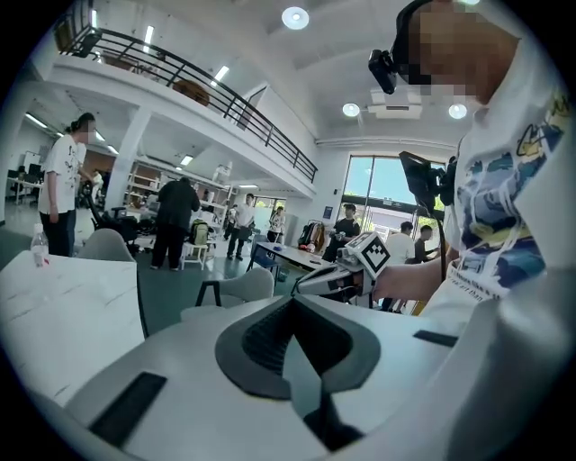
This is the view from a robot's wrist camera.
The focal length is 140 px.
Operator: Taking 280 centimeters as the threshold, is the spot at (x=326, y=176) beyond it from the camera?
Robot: Yes.
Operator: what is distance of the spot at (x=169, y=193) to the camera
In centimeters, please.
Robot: 154.0 centimeters.
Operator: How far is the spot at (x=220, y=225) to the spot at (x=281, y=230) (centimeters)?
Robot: 162.9 centimeters.
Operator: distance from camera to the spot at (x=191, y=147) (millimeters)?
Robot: 3055 millimeters.
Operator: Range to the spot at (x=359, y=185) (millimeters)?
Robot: 4636 millimeters.
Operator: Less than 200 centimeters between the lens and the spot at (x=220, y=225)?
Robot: No.
